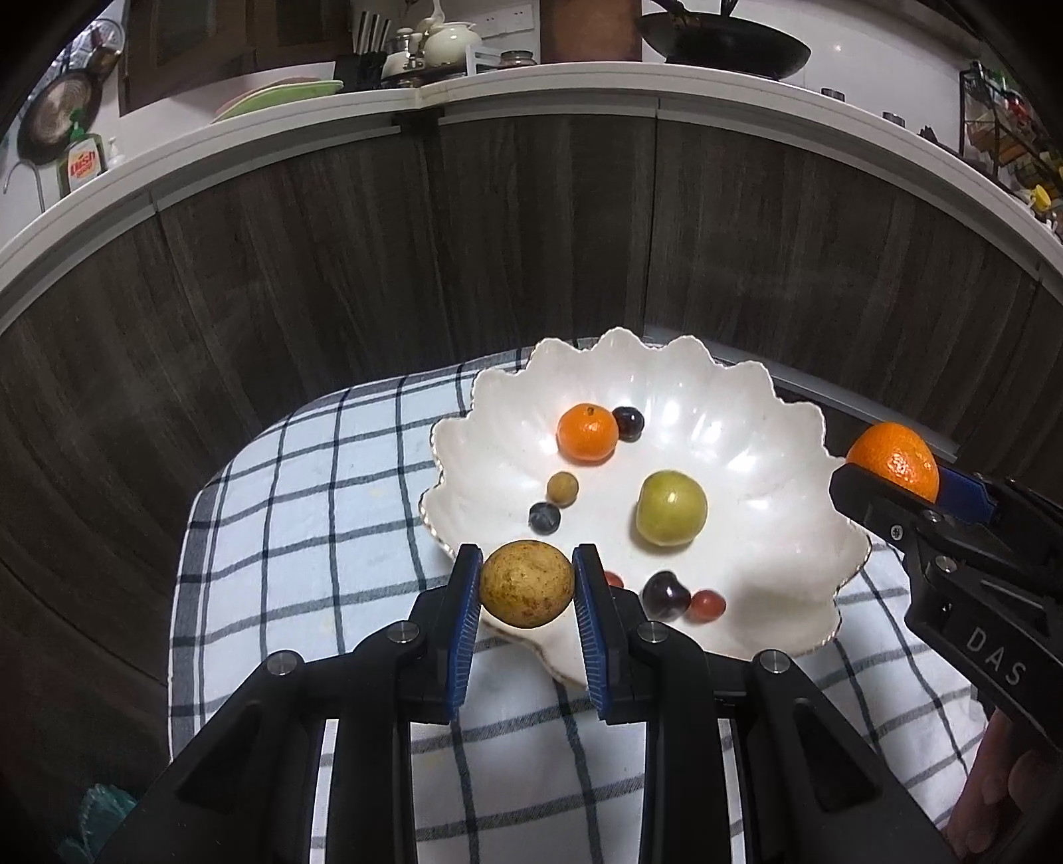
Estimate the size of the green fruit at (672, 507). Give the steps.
True size ~ 4.6 cm
Opposite edges: (665, 546), (679, 472)
Apparent size = sqrt((679 - 665)**2 + (546 - 472)**2) = 75 px
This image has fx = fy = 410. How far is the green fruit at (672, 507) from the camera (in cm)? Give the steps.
Distance from the camera = focal length * true size / apparent size = 410 * 4.6 / 75 = 25.1 cm
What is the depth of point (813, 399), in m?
0.493
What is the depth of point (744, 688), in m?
0.062
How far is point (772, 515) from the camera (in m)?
0.255
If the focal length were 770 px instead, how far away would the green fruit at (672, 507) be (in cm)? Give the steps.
Distance from the camera = focal length * true size / apparent size = 770 * 4.6 / 75 = 47.2 cm
